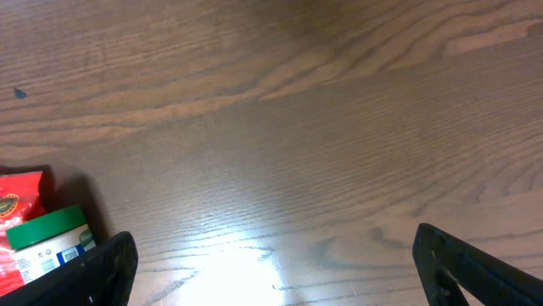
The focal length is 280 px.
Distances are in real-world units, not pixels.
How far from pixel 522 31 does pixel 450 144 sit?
6.11 inches

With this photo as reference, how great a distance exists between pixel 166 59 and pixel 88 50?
0.310ft

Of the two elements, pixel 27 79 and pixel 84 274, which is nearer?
pixel 84 274

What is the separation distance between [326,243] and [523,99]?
0.954 ft

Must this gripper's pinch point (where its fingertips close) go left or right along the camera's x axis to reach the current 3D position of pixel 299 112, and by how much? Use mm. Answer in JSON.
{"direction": "right", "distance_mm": 36}

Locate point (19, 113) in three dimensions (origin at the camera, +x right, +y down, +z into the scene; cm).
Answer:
(-30.0, -4.6, 32.9)

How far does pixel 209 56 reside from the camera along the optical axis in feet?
1.06

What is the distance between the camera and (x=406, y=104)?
1.070 ft

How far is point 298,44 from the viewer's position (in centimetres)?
32.4

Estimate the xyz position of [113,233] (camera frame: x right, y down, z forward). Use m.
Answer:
(-0.191, 0.100, 0.335)

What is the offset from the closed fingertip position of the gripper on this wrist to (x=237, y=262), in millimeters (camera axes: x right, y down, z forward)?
(-38, 100, 241)

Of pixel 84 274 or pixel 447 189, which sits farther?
pixel 447 189

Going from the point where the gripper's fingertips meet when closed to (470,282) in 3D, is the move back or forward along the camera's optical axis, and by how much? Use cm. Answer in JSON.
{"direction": "back", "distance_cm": 2.5}

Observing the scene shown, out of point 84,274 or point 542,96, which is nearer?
point 84,274

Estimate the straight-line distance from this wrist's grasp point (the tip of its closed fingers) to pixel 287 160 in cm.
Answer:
23.7

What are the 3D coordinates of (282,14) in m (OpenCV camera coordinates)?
(0.016, -0.161, 0.322)

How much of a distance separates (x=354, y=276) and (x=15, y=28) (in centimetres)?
50.3

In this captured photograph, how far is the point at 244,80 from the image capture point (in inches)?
12.82

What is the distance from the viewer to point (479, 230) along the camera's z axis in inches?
13.06

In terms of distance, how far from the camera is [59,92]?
0.33 meters

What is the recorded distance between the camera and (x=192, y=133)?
12.94 inches

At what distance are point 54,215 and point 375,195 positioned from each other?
14.01 inches

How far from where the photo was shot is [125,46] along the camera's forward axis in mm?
324

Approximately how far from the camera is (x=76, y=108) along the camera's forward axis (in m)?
0.33

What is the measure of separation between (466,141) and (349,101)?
0.15 meters
